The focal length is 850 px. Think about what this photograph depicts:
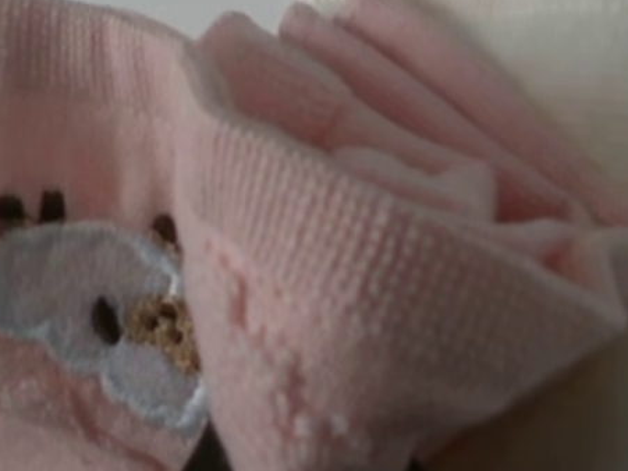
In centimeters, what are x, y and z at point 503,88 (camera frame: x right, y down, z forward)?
(3.6, -2.8, 16.6)

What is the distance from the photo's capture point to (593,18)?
0.540ft

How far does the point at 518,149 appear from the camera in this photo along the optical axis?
0.535 feet

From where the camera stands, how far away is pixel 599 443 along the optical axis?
16.1 cm

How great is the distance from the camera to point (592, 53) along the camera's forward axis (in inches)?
6.47

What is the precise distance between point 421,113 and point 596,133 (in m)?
0.03

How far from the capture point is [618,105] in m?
0.16

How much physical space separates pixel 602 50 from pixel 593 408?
0.07 metres

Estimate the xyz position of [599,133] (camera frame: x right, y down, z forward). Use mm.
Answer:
(54, -19, 163)

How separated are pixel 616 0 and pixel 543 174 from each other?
3.6 centimetres

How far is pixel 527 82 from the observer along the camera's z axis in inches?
6.70

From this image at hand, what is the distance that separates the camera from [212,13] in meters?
0.22

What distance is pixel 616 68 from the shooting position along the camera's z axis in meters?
0.16

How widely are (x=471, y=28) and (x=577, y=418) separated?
0.261ft

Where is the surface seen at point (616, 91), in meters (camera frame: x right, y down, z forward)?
(0.056, -0.027, 0.162)

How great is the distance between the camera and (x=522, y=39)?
0.561 feet
